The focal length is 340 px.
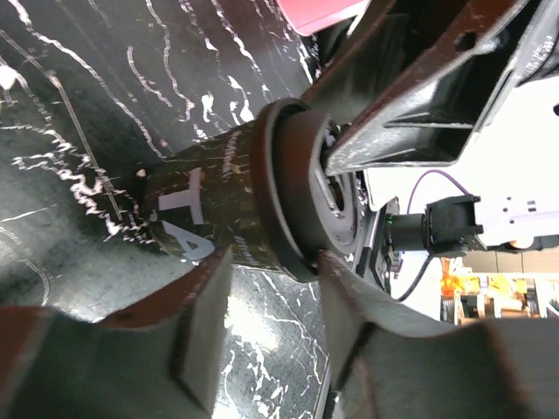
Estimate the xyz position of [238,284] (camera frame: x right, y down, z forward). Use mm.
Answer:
(-33, 55, 263)

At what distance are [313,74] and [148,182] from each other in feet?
0.953

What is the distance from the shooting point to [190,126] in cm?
23.6

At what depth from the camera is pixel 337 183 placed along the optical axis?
0.569 ft

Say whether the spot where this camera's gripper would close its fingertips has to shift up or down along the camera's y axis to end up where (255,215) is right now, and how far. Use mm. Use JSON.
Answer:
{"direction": "up", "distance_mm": 18}

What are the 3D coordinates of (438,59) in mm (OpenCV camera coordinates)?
(69, -67, 148)

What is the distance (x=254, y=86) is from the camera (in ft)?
1.002

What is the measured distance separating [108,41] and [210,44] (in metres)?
0.090

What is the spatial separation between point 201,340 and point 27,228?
0.115 metres

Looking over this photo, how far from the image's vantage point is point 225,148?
6.16 inches

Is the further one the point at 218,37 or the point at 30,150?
the point at 218,37

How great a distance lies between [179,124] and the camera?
0.227 metres

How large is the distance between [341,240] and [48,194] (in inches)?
5.42

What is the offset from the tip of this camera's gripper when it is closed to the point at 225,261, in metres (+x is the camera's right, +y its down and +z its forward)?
(-0.019, -0.001, -0.022)

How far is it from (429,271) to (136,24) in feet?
2.946

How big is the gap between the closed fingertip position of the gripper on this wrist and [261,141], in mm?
50

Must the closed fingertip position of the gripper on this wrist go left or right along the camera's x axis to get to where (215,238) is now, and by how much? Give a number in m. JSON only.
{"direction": "left", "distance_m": 0.029}

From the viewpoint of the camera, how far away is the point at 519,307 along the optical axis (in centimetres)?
355.0

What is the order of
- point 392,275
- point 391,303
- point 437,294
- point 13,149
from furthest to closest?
1. point 437,294
2. point 392,275
3. point 13,149
4. point 391,303

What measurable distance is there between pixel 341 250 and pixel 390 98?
73 millimetres

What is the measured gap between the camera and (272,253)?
5.59 inches

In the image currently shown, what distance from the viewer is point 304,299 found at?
346 mm

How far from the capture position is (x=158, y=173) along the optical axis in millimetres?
187

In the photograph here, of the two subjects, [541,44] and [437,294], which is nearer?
[541,44]

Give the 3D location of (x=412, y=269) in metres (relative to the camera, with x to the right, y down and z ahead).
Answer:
(0.288, 0.124, 0.742)

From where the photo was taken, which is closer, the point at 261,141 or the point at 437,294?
the point at 261,141

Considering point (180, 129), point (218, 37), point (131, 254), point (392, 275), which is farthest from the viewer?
point (392, 275)
